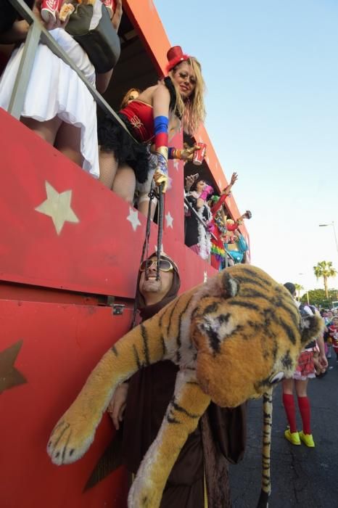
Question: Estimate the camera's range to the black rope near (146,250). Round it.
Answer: 1.6 m

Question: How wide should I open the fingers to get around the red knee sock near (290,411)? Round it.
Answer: 0.1 m

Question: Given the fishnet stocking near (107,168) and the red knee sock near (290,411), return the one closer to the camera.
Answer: the fishnet stocking

